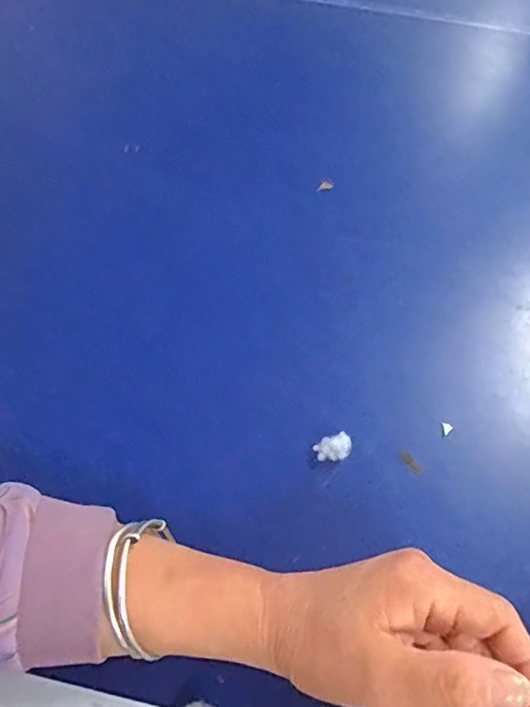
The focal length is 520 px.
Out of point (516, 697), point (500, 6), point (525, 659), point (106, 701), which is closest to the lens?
point (516, 697)

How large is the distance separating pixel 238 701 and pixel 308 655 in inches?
3.11

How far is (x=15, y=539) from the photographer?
260mm

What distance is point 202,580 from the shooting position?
0.264 meters

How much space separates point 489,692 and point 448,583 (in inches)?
1.79

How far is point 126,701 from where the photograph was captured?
28.3 centimetres

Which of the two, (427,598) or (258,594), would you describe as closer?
(427,598)

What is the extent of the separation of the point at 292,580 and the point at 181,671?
3.49 inches

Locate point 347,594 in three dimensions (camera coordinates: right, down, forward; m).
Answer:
(0.039, 0.115, 0.248)

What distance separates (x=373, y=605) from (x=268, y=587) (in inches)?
2.17

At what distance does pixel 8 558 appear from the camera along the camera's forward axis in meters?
0.255

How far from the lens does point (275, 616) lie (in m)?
0.254

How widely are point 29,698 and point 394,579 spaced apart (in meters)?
0.205

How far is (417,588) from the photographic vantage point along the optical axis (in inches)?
9.50

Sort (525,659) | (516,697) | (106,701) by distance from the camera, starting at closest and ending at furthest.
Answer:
(516,697) → (525,659) → (106,701)

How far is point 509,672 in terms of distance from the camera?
0.214m

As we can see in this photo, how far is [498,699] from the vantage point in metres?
0.208

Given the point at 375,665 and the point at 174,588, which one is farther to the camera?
the point at 174,588

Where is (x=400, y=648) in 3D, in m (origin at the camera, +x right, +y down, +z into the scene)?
(0.058, 0.125, 0.222)

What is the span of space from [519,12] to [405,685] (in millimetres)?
783

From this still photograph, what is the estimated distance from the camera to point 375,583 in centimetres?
24.6

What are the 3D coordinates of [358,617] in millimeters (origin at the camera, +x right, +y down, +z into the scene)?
(42, 119, 236)

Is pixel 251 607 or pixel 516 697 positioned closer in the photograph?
pixel 516 697
